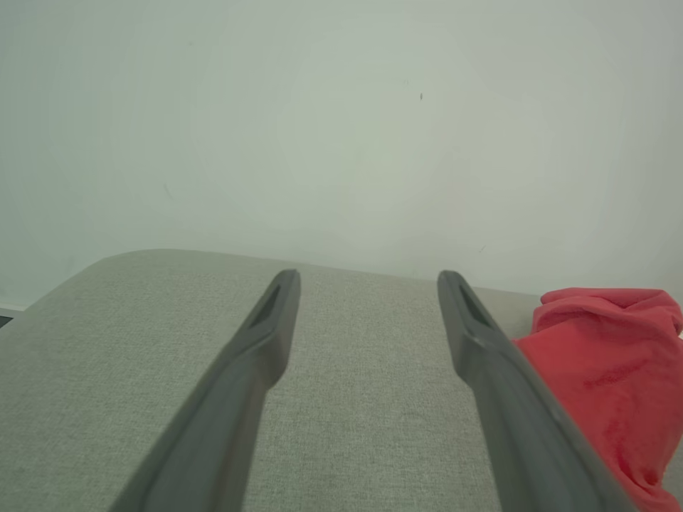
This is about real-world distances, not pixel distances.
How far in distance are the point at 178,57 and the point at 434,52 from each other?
0.40 meters

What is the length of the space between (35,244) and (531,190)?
3.090 ft

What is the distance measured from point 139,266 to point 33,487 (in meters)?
0.29

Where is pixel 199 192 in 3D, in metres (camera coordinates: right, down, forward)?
(-0.252, -0.113, 0.623)

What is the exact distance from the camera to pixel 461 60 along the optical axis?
54.7cm

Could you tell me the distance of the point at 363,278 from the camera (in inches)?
18.56

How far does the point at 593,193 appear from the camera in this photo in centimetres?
62.2

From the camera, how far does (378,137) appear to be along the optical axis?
0.59 metres

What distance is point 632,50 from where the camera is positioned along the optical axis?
536 millimetres

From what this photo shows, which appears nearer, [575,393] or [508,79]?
[575,393]

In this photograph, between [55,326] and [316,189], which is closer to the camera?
[55,326]

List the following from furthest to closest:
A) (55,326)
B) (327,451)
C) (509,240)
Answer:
(509,240), (55,326), (327,451)

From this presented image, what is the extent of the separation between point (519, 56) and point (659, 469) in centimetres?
58.0

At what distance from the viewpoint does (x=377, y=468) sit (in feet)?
0.72

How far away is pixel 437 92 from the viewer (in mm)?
564

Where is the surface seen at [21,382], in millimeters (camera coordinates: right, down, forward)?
(-242, 96, 253)

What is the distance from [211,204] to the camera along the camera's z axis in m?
0.63

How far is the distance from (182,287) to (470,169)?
0.50m

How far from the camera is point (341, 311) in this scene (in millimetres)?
379

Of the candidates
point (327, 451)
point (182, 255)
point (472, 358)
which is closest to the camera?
point (472, 358)

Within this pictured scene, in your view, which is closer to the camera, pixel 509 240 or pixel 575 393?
pixel 575 393

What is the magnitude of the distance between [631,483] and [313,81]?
606mm

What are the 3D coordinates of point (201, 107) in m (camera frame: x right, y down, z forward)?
(-0.228, -0.242, 0.574)
